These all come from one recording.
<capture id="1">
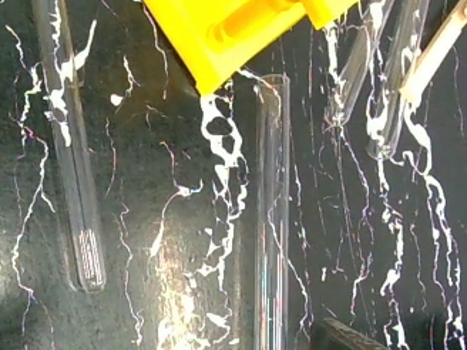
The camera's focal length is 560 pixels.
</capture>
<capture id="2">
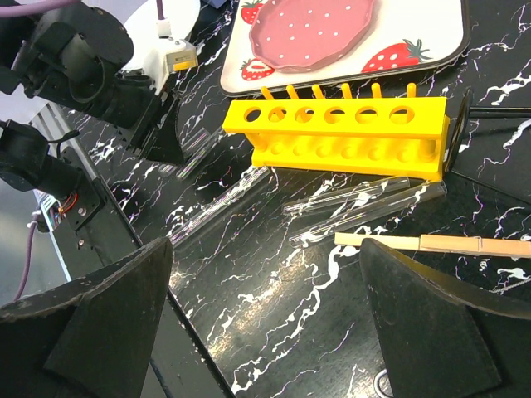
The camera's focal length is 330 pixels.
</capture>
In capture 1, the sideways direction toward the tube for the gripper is left.
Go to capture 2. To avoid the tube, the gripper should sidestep left.
